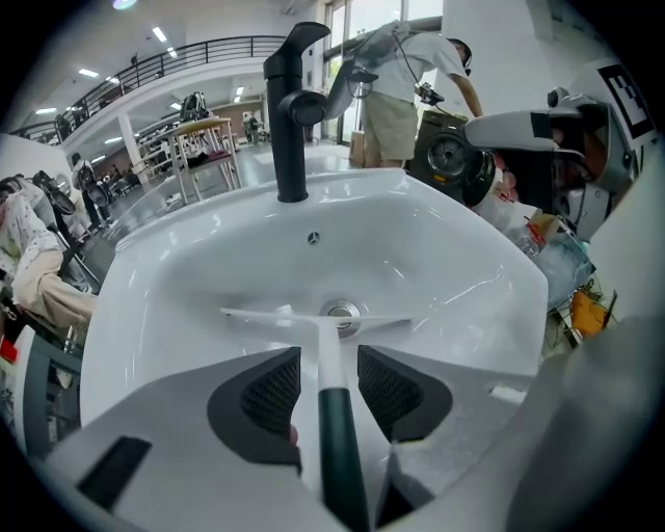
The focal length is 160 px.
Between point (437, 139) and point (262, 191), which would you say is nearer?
point (262, 191)

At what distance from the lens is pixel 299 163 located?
0.604 feet

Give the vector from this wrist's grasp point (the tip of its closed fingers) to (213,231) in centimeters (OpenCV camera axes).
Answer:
(-16.3, -10.2, 6.6)

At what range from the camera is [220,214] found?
0.615 ft

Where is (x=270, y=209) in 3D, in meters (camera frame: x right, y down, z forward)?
(-0.086, -0.083, 0.205)

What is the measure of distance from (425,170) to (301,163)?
165.5 centimetres

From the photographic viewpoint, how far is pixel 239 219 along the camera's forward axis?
0.190m

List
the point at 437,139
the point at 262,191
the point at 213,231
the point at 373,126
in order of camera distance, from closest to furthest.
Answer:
the point at 213,231
the point at 262,191
the point at 373,126
the point at 437,139

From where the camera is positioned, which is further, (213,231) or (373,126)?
(373,126)

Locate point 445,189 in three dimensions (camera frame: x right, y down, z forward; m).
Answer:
(1.125, -0.789, 1.281)

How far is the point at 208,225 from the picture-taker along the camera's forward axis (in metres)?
0.177

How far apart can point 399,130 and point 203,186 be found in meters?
2.168

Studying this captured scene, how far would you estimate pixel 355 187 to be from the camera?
0.857 feet

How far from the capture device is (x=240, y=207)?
199 mm

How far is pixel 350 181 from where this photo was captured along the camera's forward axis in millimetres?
269

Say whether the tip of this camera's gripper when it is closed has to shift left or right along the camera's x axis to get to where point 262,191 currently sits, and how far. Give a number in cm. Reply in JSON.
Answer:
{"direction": "left", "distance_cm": 11.5}

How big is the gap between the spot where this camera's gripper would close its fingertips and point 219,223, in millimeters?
208

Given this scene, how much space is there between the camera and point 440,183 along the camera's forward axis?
1271 mm

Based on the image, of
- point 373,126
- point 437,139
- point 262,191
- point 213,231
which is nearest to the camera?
point 213,231

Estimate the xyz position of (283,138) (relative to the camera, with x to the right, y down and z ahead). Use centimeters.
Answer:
(-6.0, -15.9, 15.6)

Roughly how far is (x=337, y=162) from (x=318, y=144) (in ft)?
6.228

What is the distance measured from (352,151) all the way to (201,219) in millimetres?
2830

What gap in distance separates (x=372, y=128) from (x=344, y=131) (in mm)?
3178

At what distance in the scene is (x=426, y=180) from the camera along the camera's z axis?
1.320 metres

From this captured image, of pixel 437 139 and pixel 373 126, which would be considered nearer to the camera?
pixel 373 126

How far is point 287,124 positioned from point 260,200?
0.110 m
